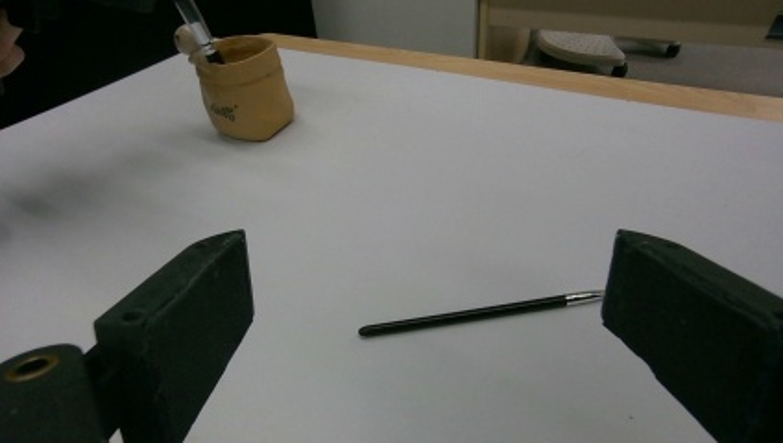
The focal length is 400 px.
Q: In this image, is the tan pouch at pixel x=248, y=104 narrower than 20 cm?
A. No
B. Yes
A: B.
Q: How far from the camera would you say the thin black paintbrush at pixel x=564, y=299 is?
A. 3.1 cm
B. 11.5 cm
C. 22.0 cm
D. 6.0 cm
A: C.
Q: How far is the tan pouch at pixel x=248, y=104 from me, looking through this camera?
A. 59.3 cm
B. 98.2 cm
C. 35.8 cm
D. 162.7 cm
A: C.
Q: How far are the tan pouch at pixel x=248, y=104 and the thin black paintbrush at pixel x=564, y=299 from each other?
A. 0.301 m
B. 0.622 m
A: A.
